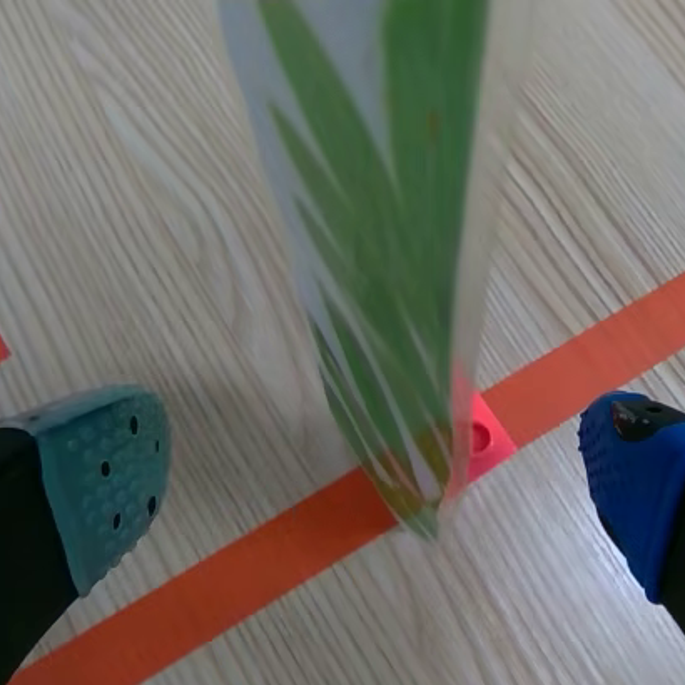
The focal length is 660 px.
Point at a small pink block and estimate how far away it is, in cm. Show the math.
Position in the image: (490, 443)
Endpoints: (471, 437), (511, 439)
Size in the image = √((511 − 471)² + (439 − 437)²) = 40 px
Real size ≈ 1.2 cm
Depth = focal length × real size ÷ size in the image = 660 × 1.2 ÷ 40 = 19.8 cm
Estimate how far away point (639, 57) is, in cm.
22.6
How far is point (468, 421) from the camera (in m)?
0.187
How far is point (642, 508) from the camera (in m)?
0.106
